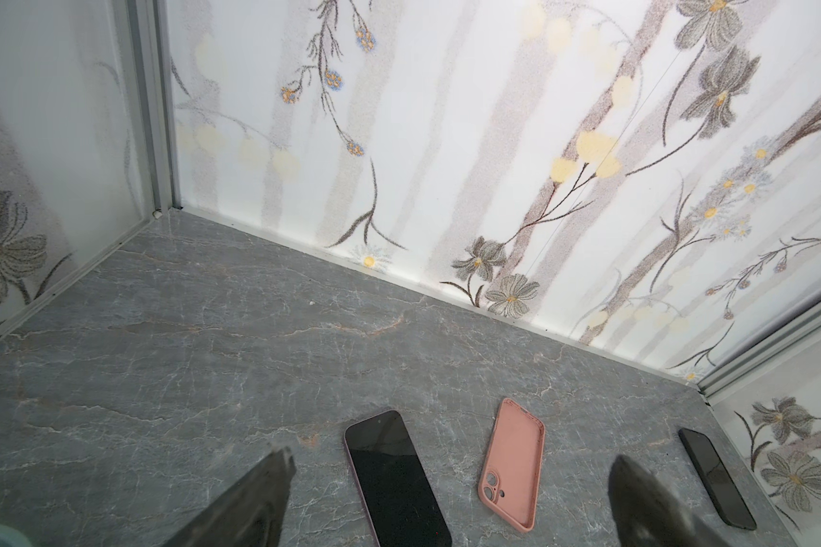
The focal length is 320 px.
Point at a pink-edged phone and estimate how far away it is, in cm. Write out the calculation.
Position in the image: (398, 490)
Opposite edges: (364, 506), (430, 484)
Size in the image = √((430 - 364)² + (506 - 484)²) = 70 px
Physical size ≈ 7.1 cm
Distance = focal length × physical size / size in the image = 320 × 7.1 / 70 = 32.5 cm
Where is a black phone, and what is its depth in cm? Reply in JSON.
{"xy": [717, 478], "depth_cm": 56.8}
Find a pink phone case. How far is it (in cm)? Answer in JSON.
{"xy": [515, 473], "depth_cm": 41.5}
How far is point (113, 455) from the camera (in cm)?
27.0
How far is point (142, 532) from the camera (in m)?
0.249
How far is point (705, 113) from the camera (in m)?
0.466
